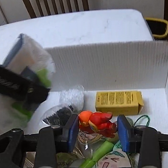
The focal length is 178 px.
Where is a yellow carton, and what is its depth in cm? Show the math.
Location: (118, 102)
Opposite edges: (95, 104), (143, 102)
Span in the image = √((143 − 95)² + (104 − 102)²) = 48 px
Real span ≈ 7.9 cm
Depth = focal length × real span ÷ span in the image = 178 × 7.9 ÷ 48 = 29.3 cm
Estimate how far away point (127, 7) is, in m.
1.260
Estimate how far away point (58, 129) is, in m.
0.099
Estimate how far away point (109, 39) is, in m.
0.446
